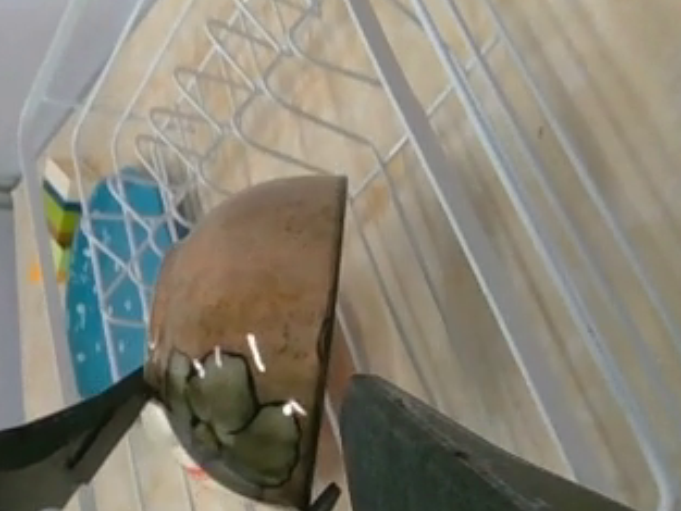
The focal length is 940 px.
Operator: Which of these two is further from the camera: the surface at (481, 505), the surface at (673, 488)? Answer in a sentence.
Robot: Given the surface at (481, 505) and the surface at (673, 488), the farther one from the lens is the surface at (673, 488).
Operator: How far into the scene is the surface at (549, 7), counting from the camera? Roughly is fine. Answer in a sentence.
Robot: The distance from the camera to the surface at (549, 7) comes out to 42 centimeters.
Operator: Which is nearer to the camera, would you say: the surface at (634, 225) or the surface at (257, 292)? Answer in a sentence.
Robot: The nearer to the camera, of the surface at (634, 225) and the surface at (257, 292), is the surface at (257, 292).
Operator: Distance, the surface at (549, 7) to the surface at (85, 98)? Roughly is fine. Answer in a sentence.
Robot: Taking depth into account, the surface at (549, 7) and the surface at (85, 98) are 53 centimeters apart.
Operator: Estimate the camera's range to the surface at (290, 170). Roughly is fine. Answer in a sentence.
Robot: The z-distance from the camera to the surface at (290, 170) is 56 centimeters.
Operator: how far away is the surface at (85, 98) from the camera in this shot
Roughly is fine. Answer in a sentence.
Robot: The depth of the surface at (85, 98) is 84 centimeters.
